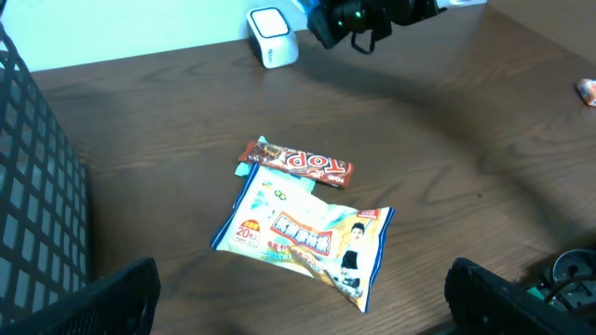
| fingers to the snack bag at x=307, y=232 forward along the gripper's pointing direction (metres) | 0.255 |
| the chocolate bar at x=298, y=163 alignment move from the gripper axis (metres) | left: 0.003, then down: 0.133 |
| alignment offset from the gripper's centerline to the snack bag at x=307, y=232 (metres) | right: 0.010, then down: 0.183 |
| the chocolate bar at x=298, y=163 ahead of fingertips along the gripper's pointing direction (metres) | 0.365 |
